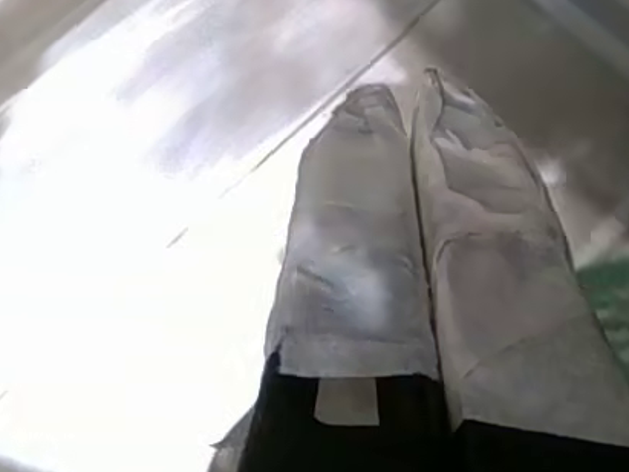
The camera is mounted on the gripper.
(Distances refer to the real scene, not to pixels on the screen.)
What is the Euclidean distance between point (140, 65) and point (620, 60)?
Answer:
~44.6 centimetres
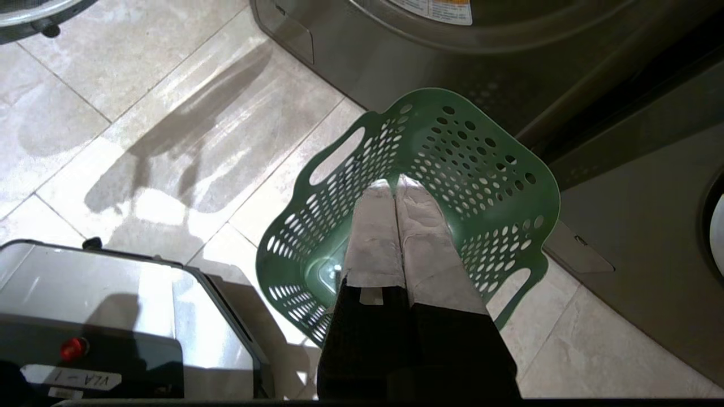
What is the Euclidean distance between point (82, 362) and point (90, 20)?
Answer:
~79.3 centimetres
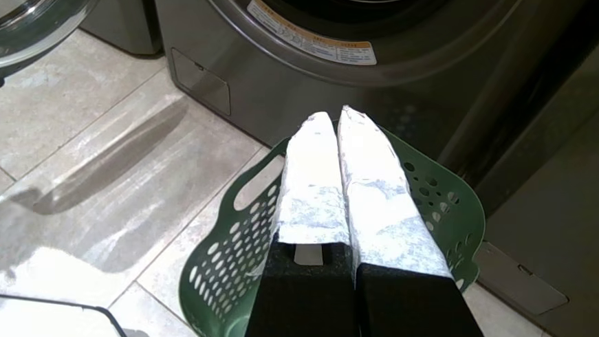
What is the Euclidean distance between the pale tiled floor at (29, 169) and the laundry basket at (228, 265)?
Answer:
~54.5 centimetres
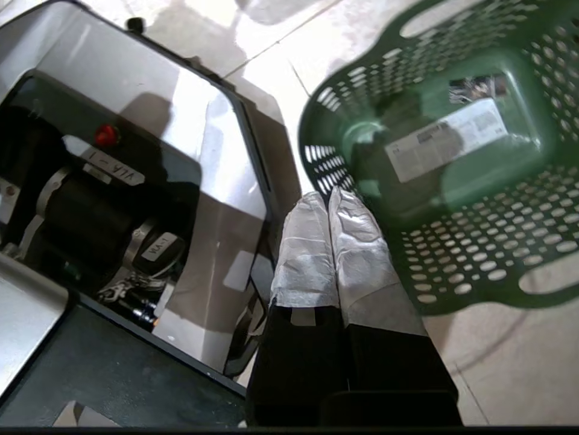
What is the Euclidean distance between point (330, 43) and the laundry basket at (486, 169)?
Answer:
~34.4 centimetres
